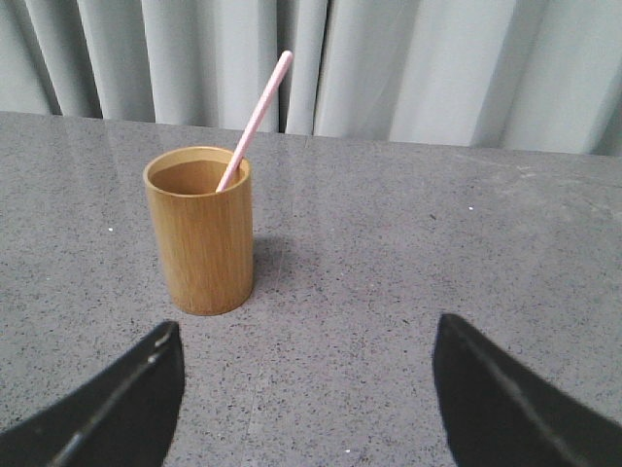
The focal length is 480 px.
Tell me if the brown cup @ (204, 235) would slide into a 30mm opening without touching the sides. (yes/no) No
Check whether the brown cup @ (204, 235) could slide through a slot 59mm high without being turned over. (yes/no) No
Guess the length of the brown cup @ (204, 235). 146mm
